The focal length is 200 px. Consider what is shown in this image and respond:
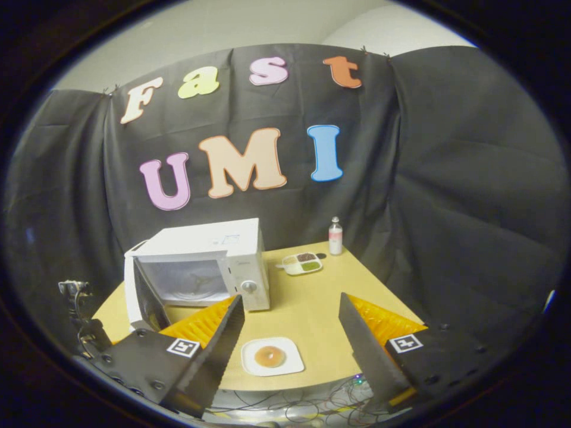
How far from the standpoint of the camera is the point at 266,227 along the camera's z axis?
0.921 meters

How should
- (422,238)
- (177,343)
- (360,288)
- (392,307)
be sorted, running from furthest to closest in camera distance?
1. (422,238)
2. (360,288)
3. (392,307)
4. (177,343)

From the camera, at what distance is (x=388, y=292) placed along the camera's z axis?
20.63 inches

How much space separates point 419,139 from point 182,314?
4.201ft

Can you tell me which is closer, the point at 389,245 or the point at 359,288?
the point at 359,288

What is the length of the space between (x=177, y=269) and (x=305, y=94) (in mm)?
1078

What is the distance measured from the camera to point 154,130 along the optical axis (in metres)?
0.712

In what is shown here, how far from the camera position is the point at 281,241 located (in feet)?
3.139

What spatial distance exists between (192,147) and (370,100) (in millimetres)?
936

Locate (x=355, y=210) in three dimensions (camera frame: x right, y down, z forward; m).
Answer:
(0.369, -0.021, 0.952)

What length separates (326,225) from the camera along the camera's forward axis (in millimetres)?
951

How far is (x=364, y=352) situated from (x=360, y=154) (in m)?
0.939

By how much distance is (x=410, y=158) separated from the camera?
753 millimetres

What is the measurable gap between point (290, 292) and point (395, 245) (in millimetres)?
727

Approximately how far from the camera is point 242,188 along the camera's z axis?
2.762ft

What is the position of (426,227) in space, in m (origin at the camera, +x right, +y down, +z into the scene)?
(0.660, 0.071, 0.708)

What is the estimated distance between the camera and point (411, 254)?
0.846 m

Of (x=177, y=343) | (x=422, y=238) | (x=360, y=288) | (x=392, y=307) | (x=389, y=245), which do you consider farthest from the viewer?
(x=389, y=245)

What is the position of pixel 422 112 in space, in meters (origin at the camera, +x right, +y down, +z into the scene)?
(0.649, -0.559, 0.590)

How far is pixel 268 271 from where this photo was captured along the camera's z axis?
2.495ft

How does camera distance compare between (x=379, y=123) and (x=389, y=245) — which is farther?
(x=389, y=245)

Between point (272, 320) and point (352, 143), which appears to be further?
point (352, 143)

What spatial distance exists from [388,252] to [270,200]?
76.6cm
